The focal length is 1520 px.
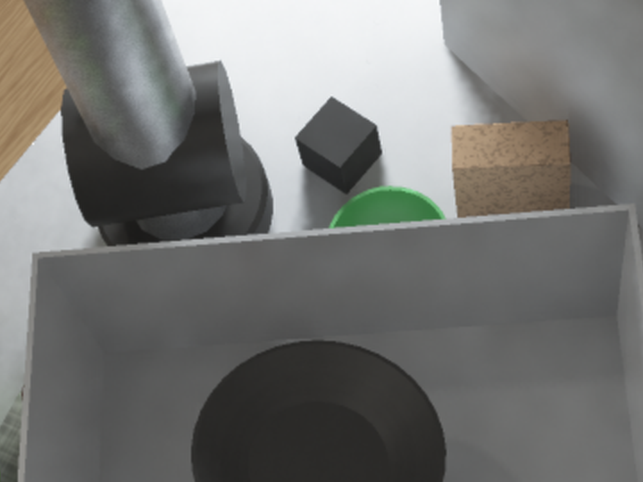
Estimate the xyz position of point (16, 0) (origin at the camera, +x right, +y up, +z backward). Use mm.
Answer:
(-469, 370, -2322)

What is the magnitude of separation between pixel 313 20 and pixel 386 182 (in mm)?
163

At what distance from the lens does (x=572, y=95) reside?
3.465ft

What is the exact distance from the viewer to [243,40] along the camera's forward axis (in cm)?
122.7

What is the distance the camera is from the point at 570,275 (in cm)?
101.4

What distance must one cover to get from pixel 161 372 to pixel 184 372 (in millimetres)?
17

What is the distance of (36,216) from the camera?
1181 mm

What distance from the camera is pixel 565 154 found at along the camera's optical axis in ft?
3.415

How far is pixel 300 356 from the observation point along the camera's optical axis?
980 millimetres

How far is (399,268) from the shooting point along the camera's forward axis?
99.7cm

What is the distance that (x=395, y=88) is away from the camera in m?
1.189

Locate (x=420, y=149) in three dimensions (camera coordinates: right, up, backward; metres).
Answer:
(0.076, 0.070, -1.163)

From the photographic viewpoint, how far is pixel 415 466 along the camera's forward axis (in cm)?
94.3

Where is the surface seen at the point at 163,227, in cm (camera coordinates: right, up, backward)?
(-11.5, 1.0, -109.9)
